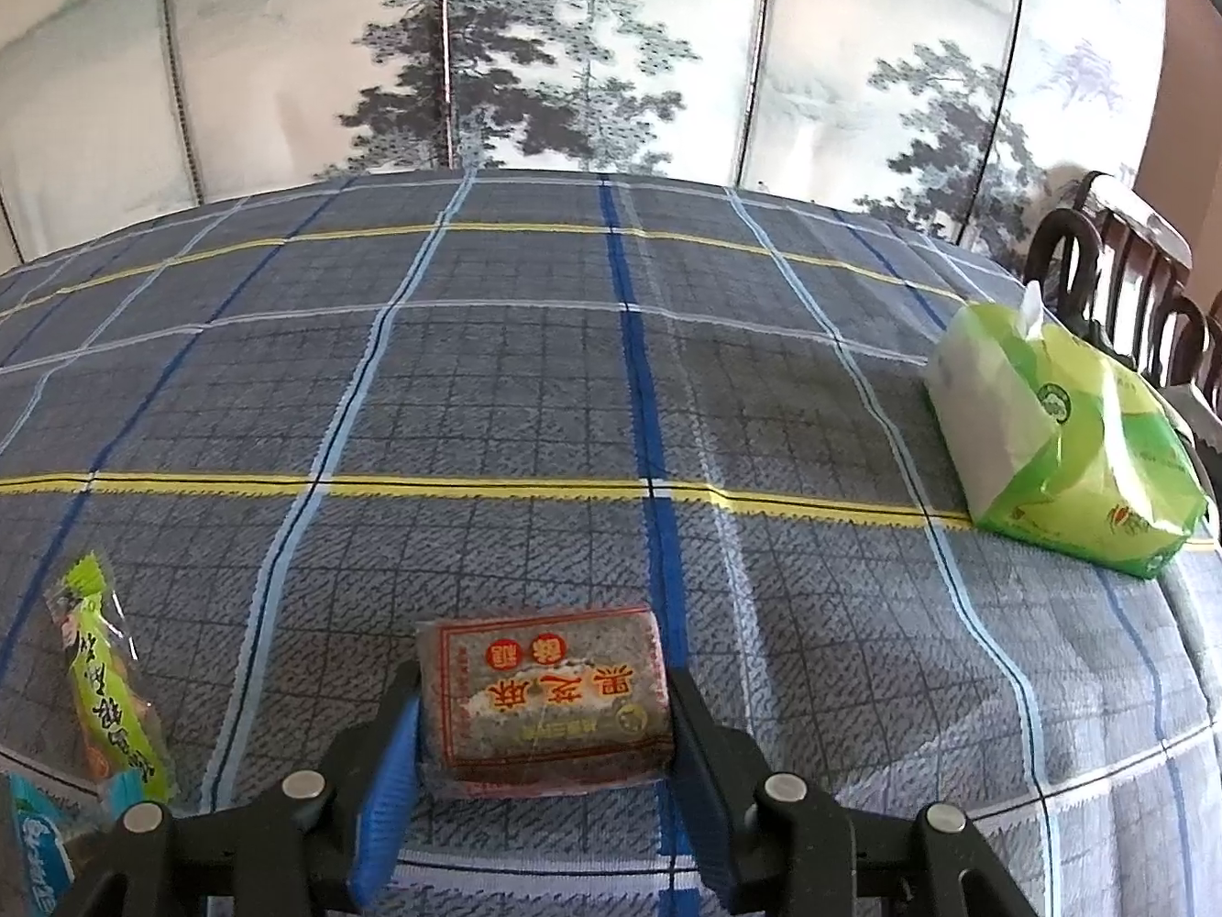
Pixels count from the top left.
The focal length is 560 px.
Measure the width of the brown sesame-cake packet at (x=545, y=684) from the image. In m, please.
about 0.047 m
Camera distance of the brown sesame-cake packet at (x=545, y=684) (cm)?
about 10.4 cm
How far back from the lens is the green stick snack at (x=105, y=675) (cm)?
about 10.7 cm
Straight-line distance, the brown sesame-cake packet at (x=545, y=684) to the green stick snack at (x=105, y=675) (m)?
about 0.111 m
